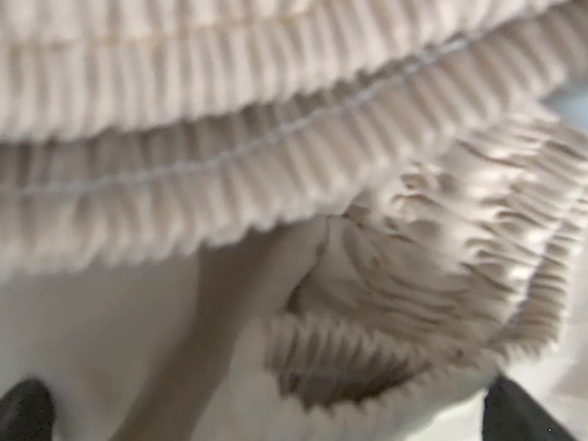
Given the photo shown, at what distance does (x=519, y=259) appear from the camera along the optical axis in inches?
4.17

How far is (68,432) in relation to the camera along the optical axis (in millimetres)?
137

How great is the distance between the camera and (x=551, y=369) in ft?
0.545

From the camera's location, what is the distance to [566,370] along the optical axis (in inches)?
6.60

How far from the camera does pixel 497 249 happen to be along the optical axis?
10.5cm

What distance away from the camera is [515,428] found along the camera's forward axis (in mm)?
92

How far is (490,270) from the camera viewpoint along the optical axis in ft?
0.352
